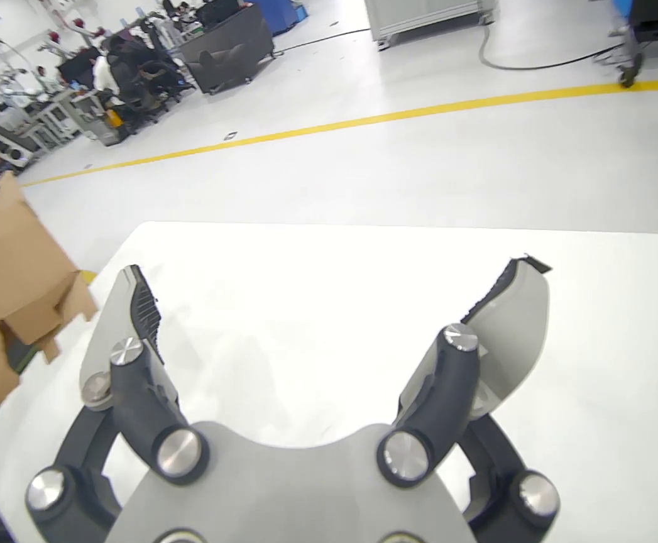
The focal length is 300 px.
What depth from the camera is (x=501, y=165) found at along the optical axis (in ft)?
4.267

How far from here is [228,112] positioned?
2.775 meters

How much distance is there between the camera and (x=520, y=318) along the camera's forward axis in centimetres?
8.0

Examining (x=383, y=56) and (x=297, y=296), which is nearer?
(x=297, y=296)

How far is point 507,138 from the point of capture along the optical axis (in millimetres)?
1387

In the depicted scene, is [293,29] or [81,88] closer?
[81,88]

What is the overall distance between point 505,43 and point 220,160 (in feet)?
7.270

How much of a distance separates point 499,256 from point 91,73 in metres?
4.027

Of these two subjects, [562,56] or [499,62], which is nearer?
[562,56]

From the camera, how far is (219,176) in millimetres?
2066

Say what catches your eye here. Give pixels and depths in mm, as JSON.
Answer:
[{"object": "white counter", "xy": [605, 330], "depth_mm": 299}]

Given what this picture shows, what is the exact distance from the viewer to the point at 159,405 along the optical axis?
0.220 feet

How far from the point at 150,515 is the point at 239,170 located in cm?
220.2

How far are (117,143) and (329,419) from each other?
4.229 m

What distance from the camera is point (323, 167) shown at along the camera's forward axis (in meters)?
1.724

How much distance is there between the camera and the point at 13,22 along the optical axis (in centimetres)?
406.4

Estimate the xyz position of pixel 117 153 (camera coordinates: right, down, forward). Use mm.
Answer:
(-2453, -1364, 3136)

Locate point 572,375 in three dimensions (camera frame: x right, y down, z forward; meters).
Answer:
(0.229, 0.098, 0.289)
